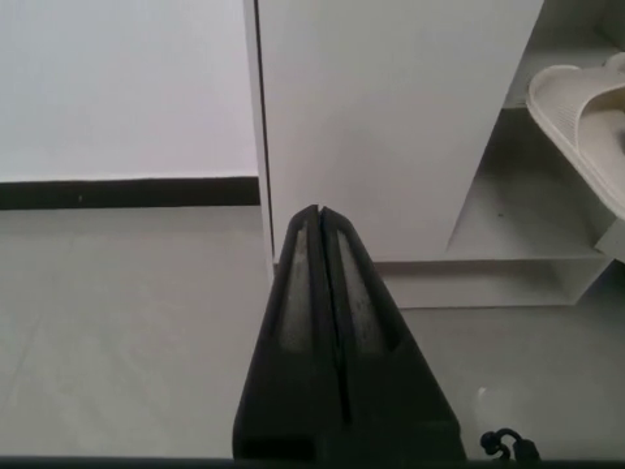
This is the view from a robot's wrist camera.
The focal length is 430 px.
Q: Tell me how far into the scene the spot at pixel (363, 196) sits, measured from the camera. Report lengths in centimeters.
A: 42.1cm.
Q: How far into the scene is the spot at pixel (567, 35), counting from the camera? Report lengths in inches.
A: 20.3in.
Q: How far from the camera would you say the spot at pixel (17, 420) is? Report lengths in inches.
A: 18.7in.
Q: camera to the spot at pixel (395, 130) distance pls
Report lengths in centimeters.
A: 36.9cm.
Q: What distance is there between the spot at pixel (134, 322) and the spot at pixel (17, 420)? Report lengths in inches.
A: 6.8in.
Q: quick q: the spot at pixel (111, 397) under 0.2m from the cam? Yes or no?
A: No.
